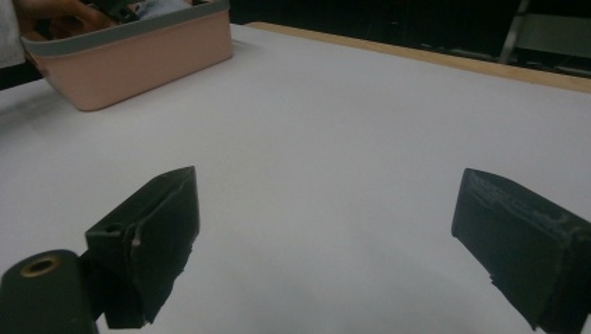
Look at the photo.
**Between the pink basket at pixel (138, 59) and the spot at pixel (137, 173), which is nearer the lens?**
the spot at pixel (137, 173)

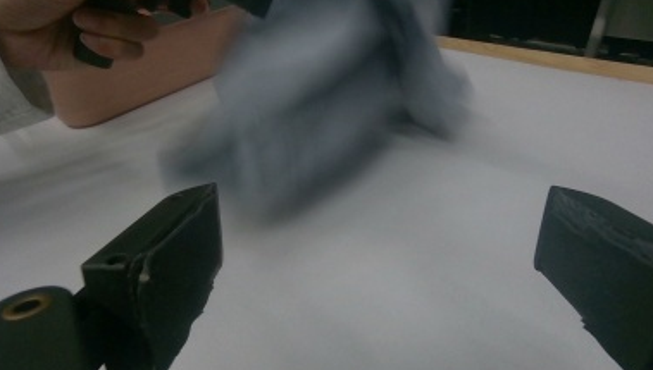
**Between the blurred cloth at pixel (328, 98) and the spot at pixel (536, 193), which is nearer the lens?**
the spot at pixel (536, 193)

